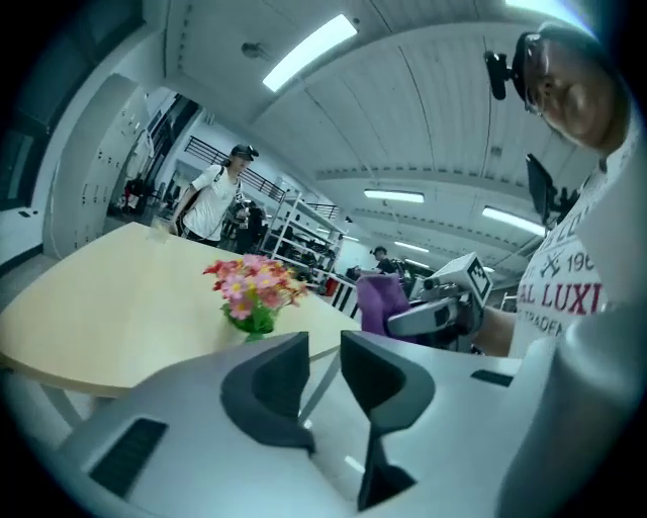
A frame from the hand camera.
(1) How far is the point at (399, 320) from me, looking through this camera? I need it in inches.
Solution: 6.6 in, roughly.
(2) How far away does the point at (233, 185) sit from the point where this was shot? I need it in inches.
Solution: 41.3 in or so.
(3) Need to know the nearer one: the point at (191, 224) or the point at (339, 328).
Solution: The point at (339, 328) is closest.
